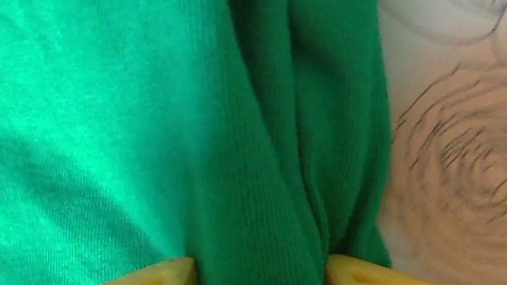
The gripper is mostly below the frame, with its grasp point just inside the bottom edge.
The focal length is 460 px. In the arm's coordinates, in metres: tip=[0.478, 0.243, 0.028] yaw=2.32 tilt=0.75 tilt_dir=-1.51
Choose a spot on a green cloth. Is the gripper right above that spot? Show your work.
Green cloth: at (164, 92)
Spot straight below the gripper: (258, 277)
Error right in the picture ≈ -0.014 m
Error up in the picture ≈ 0.039 m
Picture right, in the arm's axes = (cos(yaw), sin(yaw)) = (cos(2.32), sin(2.32)) = (-0.681, 0.732)
Picture up, in the arm's axes = (-sin(yaw), cos(yaw)) = (-0.732, -0.681)
Move = error right * picture right + error up * picture up = -0.014 * (-0.681, 0.732) + 0.039 * (-0.732, -0.681) = (-0.019, -0.037) m
Goal = tip + move = (0.478, 0.243) + (-0.019, -0.037) = (0.459, 0.206) m
Distance to move = sqrt((-0.019)^2 + (-0.037)^2) = 0.042 m
Lined up (within 0.02 m)? 0.042 >= 0.02, so no
